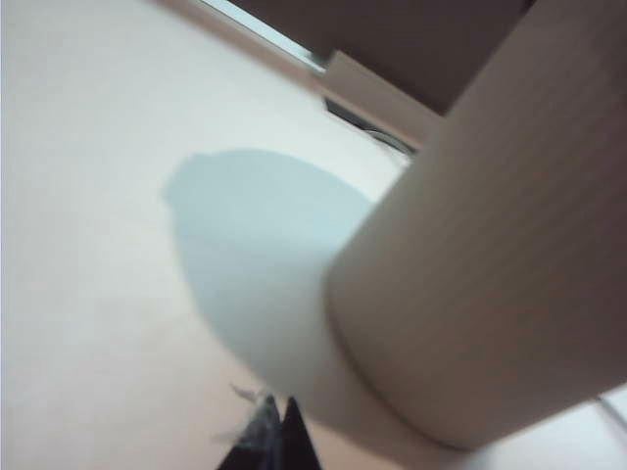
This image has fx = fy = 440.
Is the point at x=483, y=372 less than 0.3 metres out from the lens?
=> yes
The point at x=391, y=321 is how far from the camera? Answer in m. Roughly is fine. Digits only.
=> 0.27
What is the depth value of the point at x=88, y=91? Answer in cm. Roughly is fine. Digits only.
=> 35
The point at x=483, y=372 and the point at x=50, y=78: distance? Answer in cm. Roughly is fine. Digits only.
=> 36
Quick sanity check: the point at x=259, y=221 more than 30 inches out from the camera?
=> no
